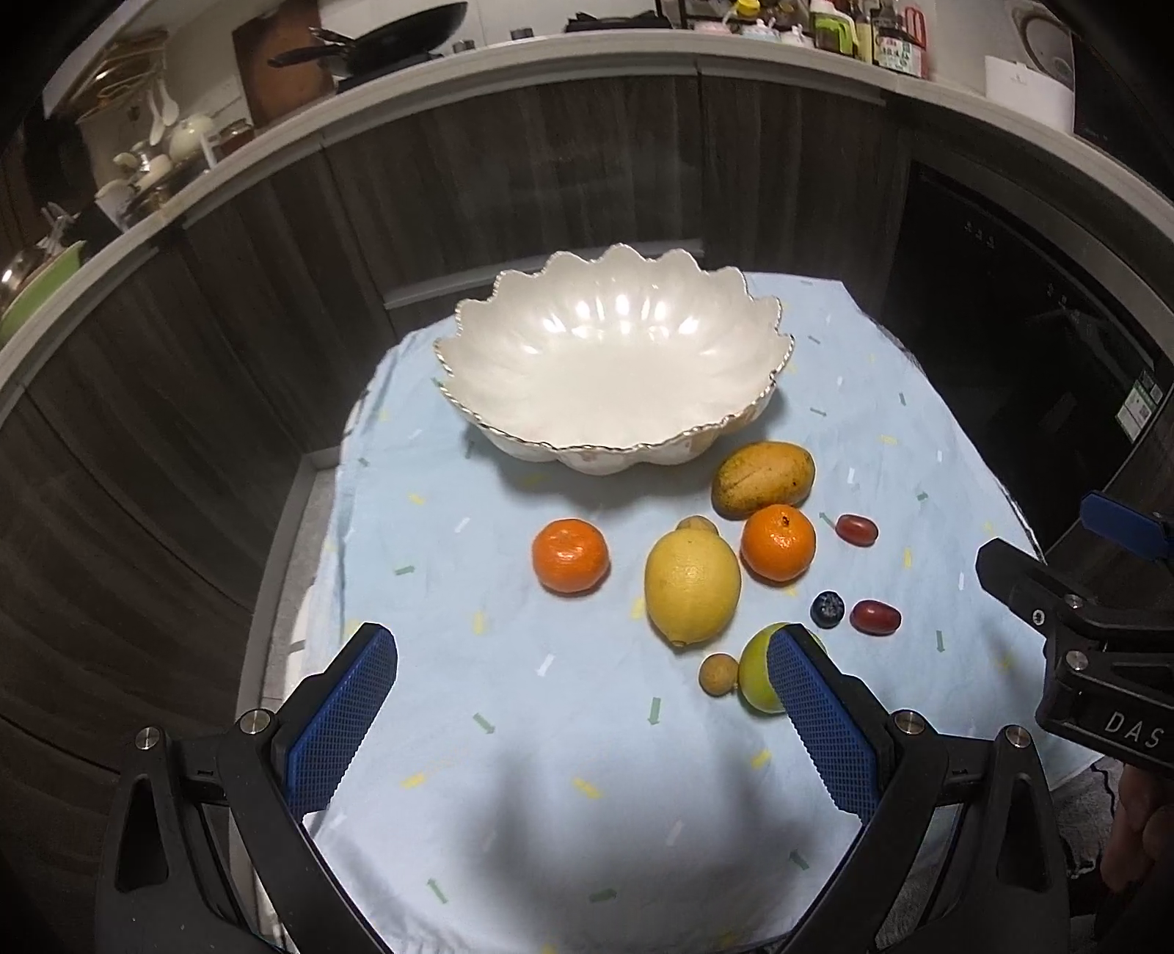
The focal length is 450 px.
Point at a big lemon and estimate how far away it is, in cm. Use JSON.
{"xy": [690, 571], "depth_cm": 22.2}
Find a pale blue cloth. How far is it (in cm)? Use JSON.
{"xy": [625, 809], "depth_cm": 19.1}
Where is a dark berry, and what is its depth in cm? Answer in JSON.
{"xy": [829, 607], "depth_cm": 23.2}
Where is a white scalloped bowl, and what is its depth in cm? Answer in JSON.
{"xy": [621, 359], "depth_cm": 40.3}
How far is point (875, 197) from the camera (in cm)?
56.6
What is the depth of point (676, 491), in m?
0.311
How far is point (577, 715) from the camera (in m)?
0.227
